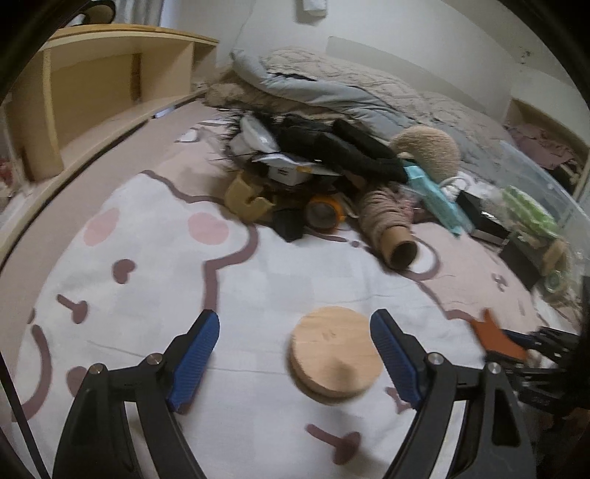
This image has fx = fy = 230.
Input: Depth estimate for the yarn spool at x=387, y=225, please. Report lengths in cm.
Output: 22.1 cm
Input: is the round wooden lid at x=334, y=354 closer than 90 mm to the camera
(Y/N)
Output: N
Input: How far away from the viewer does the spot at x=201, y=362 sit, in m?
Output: 0.088 m
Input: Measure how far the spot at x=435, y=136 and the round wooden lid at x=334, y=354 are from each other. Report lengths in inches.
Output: 15.5 in
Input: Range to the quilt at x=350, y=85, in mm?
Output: 608 mm
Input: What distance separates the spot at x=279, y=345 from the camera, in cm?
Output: 14.5 cm
